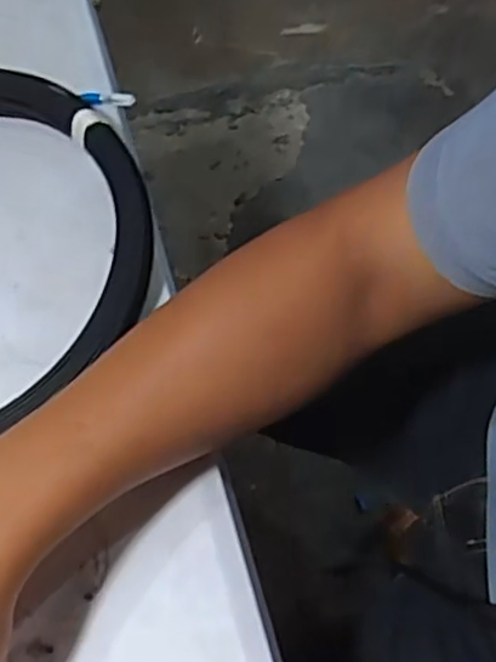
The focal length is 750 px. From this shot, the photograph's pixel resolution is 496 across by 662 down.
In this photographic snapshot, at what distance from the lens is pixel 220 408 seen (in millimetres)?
382

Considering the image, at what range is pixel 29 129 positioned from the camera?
1.794 feet

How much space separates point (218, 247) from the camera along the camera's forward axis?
132.1 cm

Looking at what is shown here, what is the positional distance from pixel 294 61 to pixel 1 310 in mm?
1115

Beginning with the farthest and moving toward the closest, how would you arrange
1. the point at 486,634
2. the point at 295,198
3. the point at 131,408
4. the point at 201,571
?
the point at 295,198
the point at 486,634
the point at 201,571
the point at 131,408

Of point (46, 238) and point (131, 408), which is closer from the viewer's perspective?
point (131, 408)

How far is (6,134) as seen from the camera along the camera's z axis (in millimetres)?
548

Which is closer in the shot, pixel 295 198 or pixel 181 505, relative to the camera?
pixel 181 505

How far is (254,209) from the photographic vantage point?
1339 mm

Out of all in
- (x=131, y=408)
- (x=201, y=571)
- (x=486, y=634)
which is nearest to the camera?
(x=131, y=408)

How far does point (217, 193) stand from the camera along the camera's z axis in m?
1.338

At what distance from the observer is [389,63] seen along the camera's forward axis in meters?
1.427

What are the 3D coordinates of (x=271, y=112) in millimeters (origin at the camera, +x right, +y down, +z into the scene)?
(44, -412, 1410)

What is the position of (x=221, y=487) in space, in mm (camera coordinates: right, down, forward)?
(-15, 88, 424)

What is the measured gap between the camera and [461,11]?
4.799 feet

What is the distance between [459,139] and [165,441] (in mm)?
202

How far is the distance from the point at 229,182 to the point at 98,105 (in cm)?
80.7

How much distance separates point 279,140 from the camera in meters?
1.391

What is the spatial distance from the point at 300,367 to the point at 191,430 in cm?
6.7

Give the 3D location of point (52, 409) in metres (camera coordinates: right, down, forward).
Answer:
(-0.094, 0.038, 0.371)

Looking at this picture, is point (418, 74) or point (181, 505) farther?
point (418, 74)

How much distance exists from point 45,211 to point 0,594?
0.264 m

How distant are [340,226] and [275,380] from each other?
8.8 cm
